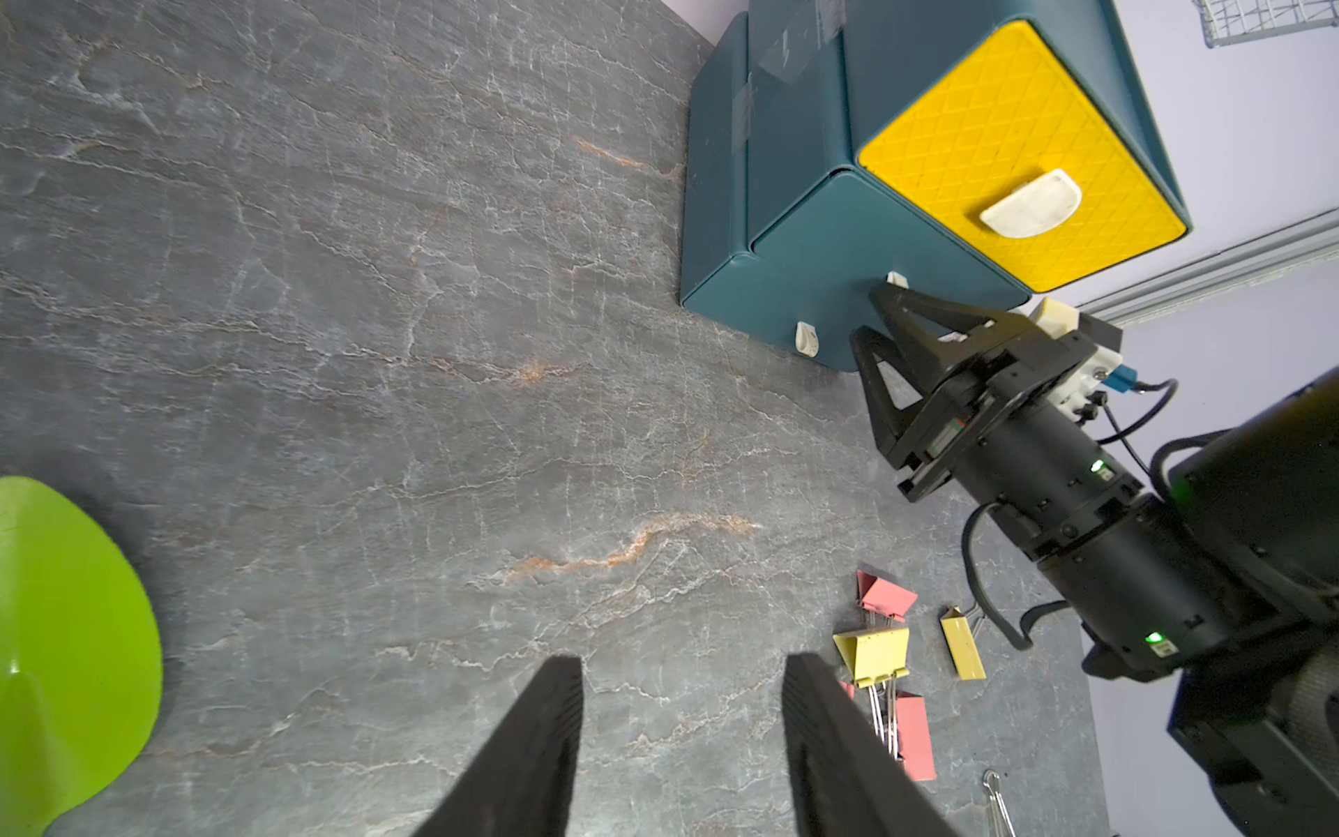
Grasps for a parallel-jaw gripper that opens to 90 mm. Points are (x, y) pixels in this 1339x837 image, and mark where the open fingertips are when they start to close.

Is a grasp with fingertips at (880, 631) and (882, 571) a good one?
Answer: No

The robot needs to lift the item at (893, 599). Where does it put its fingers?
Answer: [[847, 577], [914, 617]]

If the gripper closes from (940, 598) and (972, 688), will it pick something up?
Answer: Yes

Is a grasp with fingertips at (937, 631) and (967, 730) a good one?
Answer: No

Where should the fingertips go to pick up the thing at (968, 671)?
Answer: [[945, 605], [966, 685]]

